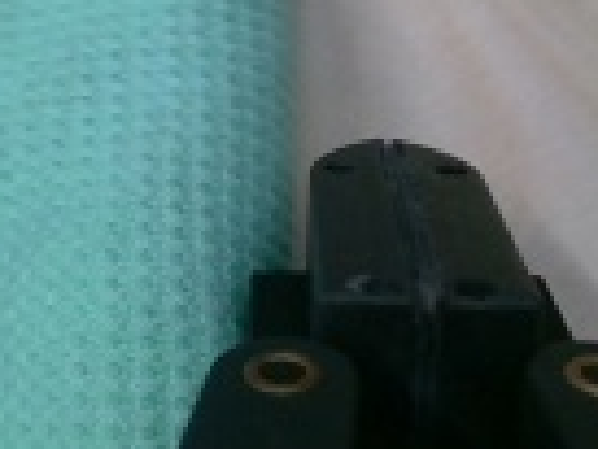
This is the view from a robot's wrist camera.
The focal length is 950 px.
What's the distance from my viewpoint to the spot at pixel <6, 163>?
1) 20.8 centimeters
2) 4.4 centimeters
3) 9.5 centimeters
3
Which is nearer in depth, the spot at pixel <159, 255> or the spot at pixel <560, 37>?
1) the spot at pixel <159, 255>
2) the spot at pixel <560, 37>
1
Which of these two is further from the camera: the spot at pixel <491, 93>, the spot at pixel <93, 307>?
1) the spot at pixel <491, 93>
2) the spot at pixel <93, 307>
1
